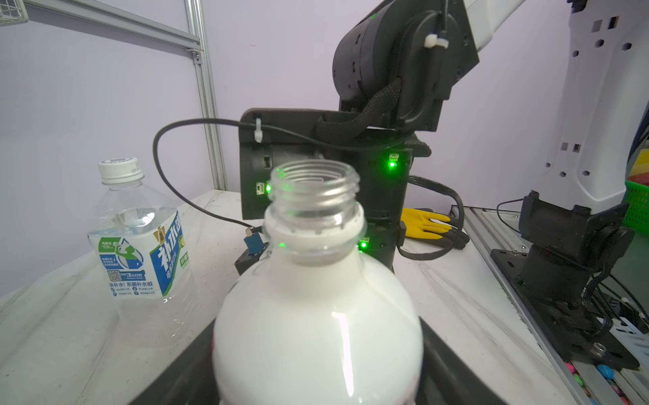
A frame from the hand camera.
**Compared with the white bottle at [136, 238], is the white cap at [120, 169] the object that calls for a narrower grip from the robot hand?
[1] no [2] yes**
2

**Trimming the picture strip by strip from its bottom, does the white bottle at [136, 238] survive longer than the white cap at [120, 169]?
[1] yes [2] no**
2

**Suppose a life-size photo of the white cap at [120, 169] is scaled to the real-world size of the white bottle at [136, 238]. Does it get enlarged?
[1] yes [2] no**
1

**Suppose the image is cut in two down the middle and only the right piece is saved. Is the white bottle at [136, 238] in the saved piece?
[1] no [2] yes**
1

